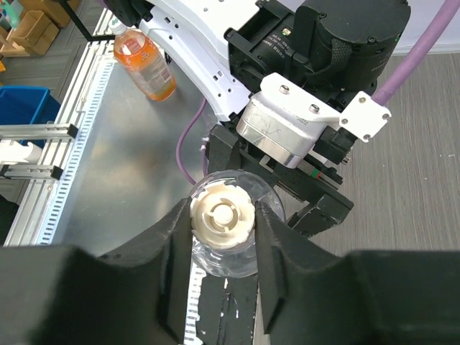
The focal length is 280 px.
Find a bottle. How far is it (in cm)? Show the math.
Position in the image: (134, 50)
Edge pixels: (112, 21), (169, 95)
Size in pixels = √((169 - 112)² + (95 - 21)²) = 93 px
Real size ≈ 19.5 cm
Depth = focal length · real size / size in pixels = 280 · 19.5 / 93 = 58.7 cm
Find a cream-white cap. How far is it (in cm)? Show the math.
Position in the image: (223, 210)
Edge pixels: (222, 180), (222, 249)
Size in pixels = 249 - 180 = 69 px
Real size ≈ 3.2 cm
Depth = focal length · real size / size in pixels = 280 · 3.2 / 69 = 13.0 cm
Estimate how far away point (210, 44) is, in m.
0.299
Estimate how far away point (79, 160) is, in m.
0.694
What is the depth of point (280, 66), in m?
0.263
